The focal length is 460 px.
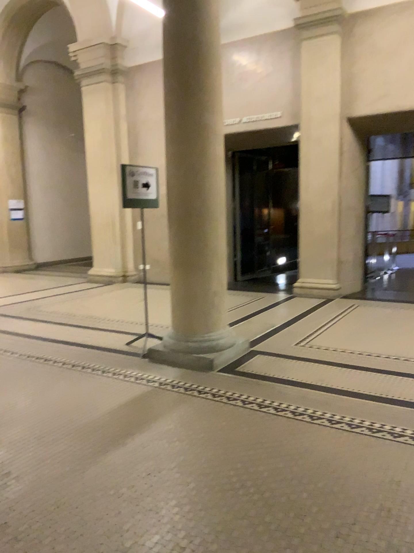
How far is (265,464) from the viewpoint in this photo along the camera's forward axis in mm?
2412

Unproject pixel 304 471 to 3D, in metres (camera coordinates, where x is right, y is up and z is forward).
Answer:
(0.50, -1.02, 2.34)

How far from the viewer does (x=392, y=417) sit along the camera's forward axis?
2.92 m

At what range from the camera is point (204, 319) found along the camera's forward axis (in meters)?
4.15

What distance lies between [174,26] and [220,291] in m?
2.25

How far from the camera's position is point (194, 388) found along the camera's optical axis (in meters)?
3.48

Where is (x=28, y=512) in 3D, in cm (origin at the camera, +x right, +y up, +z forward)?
(-81, -109, 208)

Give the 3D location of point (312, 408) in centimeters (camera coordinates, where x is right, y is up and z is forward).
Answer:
(71, -92, 308)

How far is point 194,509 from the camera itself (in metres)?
2.07

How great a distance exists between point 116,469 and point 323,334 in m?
2.90

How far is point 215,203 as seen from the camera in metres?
4.02

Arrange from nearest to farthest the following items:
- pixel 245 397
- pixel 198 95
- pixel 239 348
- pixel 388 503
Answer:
pixel 388 503 → pixel 245 397 → pixel 198 95 → pixel 239 348

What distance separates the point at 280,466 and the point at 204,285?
6.43ft

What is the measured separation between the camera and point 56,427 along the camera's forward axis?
2881 mm

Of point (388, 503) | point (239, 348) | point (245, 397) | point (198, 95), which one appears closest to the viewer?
point (388, 503)

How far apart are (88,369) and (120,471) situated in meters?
1.68

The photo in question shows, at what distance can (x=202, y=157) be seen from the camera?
3.93m

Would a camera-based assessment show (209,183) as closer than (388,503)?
No

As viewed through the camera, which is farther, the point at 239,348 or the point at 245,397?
the point at 239,348

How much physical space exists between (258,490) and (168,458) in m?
0.55

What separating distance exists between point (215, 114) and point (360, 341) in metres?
2.54

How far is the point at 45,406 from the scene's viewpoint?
10.5 ft
